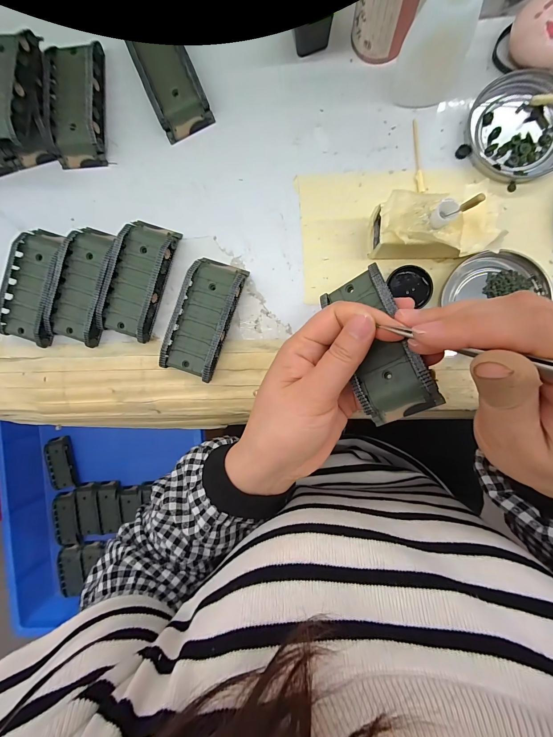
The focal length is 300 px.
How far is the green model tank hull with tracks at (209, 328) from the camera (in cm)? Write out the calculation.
Edges: (221, 263), (183, 371)
Physical size: about 9.5 cm
Size in the image = sqrt((221 - 183)^2 + (371 - 263)^2) = 114 px
Distance = focal length * physical size / size in the image = 300 * 9.5 / 114 = 25.0 cm
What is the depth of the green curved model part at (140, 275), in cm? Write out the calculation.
Edges: (152, 225), (118, 333)
Physical size: about 9.6 cm
Size in the image = sqrt((152 - 118)^2 + (333 - 225)^2) = 113 px
Distance = focal length * physical size / size in the image = 300 * 9.6 / 113 = 25.5 cm
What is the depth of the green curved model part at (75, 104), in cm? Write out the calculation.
Edges: (74, 45), (76, 169)
Physical size: about 10.5 cm
Size in the image = sqrt((76 - 74)^2 + (169 - 45)^2) = 124 px
Distance = focal length * physical size / size in the image = 300 * 10.5 / 124 = 25.4 cm
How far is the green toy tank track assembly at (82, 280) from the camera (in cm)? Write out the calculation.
Edges: (88, 227), (72, 338)
Physical size: about 9.7 cm
Size in the image = sqrt((88 - 72)^2 + (338 - 227)^2) = 112 px
Distance = focal length * physical size / size in the image = 300 * 9.7 / 112 = 26.0 cm
